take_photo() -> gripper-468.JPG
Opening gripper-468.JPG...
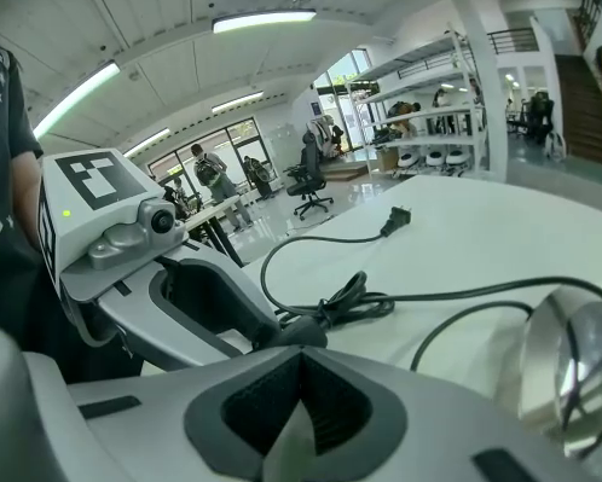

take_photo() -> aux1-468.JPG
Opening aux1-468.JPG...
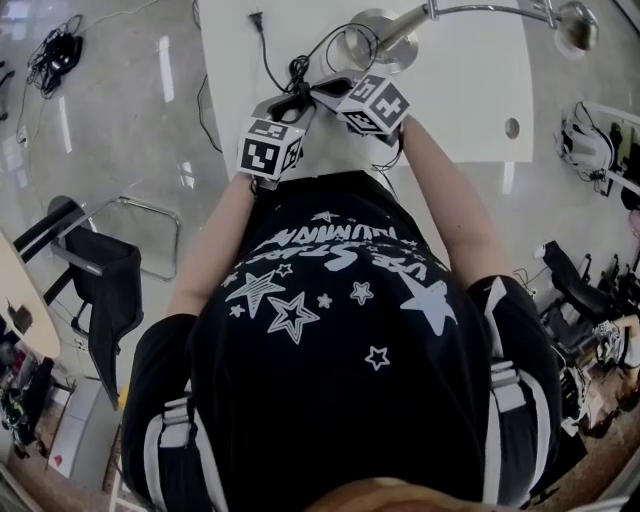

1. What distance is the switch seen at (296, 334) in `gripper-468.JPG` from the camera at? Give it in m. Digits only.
0.12
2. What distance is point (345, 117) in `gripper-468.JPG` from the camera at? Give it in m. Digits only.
4.62
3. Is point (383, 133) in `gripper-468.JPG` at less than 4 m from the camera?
yes
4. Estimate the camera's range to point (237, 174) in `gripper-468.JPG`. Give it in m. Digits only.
4.90
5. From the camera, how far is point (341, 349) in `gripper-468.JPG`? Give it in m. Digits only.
0.11
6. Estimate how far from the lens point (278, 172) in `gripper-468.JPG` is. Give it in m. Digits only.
5.17
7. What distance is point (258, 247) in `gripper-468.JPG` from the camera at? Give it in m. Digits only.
2.56
